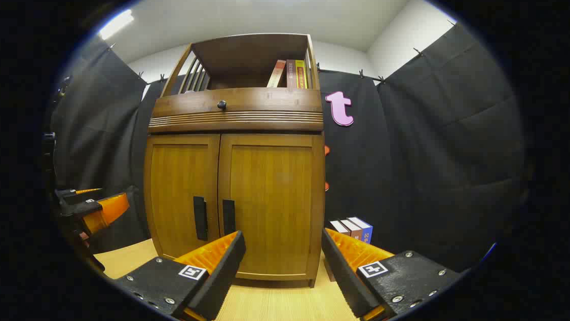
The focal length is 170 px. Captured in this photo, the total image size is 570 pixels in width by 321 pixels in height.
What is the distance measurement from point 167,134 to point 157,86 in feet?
3.75

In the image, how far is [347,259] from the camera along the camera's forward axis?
89 mm

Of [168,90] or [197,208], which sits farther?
[168,90]

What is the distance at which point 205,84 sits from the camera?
2.770ft

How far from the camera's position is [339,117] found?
1.02 m

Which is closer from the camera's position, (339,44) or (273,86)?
(273,86)

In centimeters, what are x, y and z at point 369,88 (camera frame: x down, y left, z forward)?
(-64.6, -69.4, 106.2)

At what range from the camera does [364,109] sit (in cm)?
103.1

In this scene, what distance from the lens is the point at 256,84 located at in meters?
0.89

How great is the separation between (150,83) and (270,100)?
1.46 meters

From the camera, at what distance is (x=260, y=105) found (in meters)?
0.45

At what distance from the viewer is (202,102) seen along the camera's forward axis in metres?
0.44

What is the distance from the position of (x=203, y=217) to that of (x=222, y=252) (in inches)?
13.22

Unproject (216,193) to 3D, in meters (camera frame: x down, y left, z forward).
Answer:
(0.107, 0.193, 0.422)

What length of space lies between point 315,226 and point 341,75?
1.25 meters

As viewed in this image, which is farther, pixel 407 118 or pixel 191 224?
pixel 407 118

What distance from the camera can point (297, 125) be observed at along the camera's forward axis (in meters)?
0.44
